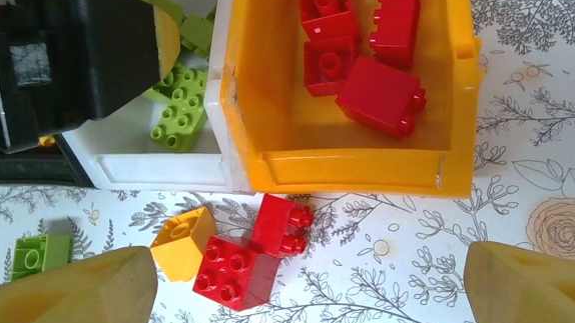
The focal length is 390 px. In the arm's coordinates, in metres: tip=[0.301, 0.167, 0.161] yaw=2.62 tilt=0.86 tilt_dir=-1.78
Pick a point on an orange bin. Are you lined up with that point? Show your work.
Orange bin: pixel (297, 141)
Going straight down, the gripper lands at: (395, 262)
Offset right in the picture ≈ -0.057 m
Offset up in the picture ≈ 0.077 m
Picture right, in the arm's axes = (cos(yaw), sin(yaw)) = (cos(2.62), sin(2.62)) = (-0.867, 0.498)
Picture up, in the arm's axes = (-sin(yaw), cos(yaw)) = (-0.498, -0.867)
Move = offset right · picture right + offset up · picture up = -0.057 · (-0.867, 0.498) + 0.077 · (-0.498, -0.867) = (0.011, -0.095) m
Target = tip + move = (0.301, 0.167) + (0.011, -0.095) = (0.312, 0.072) m
Length of the move = √(0.011² + (-0.095)²) = 0.096 m
Lined up (within 0.02 m)? 0.096 ≥ 0.02, so no
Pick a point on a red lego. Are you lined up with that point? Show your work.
Red lego: pixel (381, 96)
Going straight down, the gripper lands at: (395, 262)
Offset right in the picture ≈ 0.005 m (measured parallel to the ground, though from here the point appears left of the landing spot)
Offset up in the picture ≈ 0.087 m
Picture right, in the arm's axes = (cos(yaw), sin(yaw)) = (cos(2.62), sin(2.62)) = (-0.867, 0.498)
Picture up, in the arm's axes = (-sin(yaw), cos(yaw)) = (-0.498, -0.867)
Move = offset right · picture right + offset up · picture up = 0.005 · (-0.867, 0.498) + 0.087 · (-0.498, -0.867) = (-0.048, -0.073) m
Target = tip + move = (0.301, 0.167) + (-0.048, -0.073) = (0.253, 0.094) m
Length of the move = √((-0.048)² + (-0.073)²) = 0.087 m
Lined up (within 0.02 m)? 0.087 ≥ 0.02, so no
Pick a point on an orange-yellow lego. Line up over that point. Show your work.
Orange-yellow lego: pixel (178, 246)
Going straight down, the gripper lands at: (395, 262)
Offset right in the picture ≈ -0.126 m
Offset up in the picture ≈ 0.011 m
Picture right, in the arm's axes = (cos(yaw), sin(yaw)) = (cos(2.62), sin(2.62)) = (-0.867, 0.498)
Picture up, in the arm's axes = (-sin(yaw), cos(yaw)) = (-0.498, -0.867)
Move = offset right · picture right + offset up · picture up = -0.126 · (-0.867, 0.498) + 0.011 · (-0.498, -0.867) = (0.104, -0.072) m
Target = tip + move = (0.301, 0.167) + (0.104, -0.072) = (0.405, 0.095) m
Length of the move = √(0.104² + (-0.072)²) = 0.126 m
Lined up before the move (within 0.02 m)? 0.126 ≥ 0.02, so no
